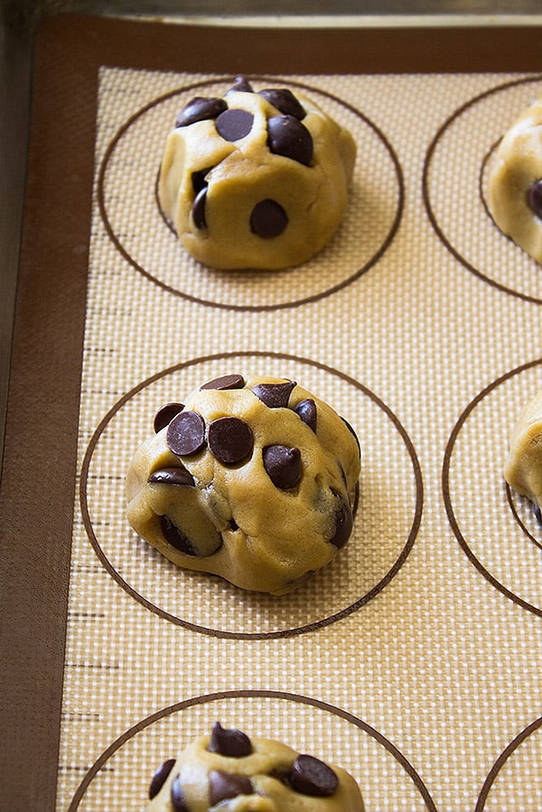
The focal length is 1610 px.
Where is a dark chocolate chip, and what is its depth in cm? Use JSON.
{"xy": [341, 521], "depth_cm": 31.4}
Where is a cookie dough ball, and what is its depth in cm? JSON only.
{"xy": [247, 483], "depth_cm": 30.7}
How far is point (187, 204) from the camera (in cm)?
34.9
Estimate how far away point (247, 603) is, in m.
0.321
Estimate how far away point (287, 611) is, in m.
0.321
